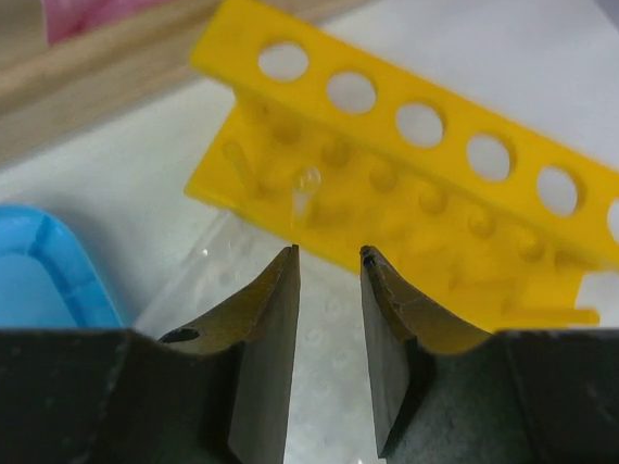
- Of two statements, 'the blue lid located at (45, 284) is left of the centre' and 'the blue lid located at (45, 284) is right of the centre', which is true, the first or the second?
a) the first b) the second
- a
- Mirror this picture across its horizontal midline: is the wooden board located at (54, 93) now left or right of centre?
a) left b) right
- a
